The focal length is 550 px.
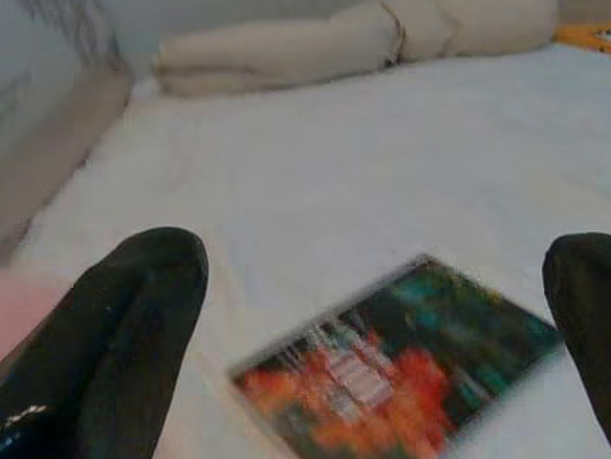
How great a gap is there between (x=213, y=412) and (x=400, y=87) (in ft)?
2.376

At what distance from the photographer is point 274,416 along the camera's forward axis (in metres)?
0.360

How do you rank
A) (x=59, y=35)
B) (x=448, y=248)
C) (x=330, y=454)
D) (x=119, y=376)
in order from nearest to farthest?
(x=119, y=376), (x=330, y=454), (x=448, y=248), (x=59, y=35)

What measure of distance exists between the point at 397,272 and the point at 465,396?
146 millimetres

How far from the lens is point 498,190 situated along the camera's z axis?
0.598 metres

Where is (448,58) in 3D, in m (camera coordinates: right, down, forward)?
(0.292, -0.348, 1.090)

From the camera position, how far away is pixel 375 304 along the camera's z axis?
1.450ft

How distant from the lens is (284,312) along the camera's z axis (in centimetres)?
45.7

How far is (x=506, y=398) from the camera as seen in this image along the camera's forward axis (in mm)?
349

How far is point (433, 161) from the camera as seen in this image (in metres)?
0.688

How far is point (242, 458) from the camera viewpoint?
0.339 meters

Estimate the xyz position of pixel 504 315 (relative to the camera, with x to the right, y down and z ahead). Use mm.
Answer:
(151, 65, 412)

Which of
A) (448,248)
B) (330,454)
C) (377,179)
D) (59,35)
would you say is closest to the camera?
(330,454)

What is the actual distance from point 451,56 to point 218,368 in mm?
895

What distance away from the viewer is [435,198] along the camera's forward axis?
59.9 cm

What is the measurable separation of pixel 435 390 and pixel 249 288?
0.650ft

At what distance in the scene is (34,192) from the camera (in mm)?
724

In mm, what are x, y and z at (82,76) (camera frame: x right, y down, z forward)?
(-403, -277, 1004)

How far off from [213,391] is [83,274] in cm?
32.7

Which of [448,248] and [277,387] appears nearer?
[277,387]

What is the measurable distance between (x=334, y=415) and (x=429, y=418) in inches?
2.33

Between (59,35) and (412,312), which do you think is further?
(59,35)

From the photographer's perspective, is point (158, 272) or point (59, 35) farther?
point (59, 35)
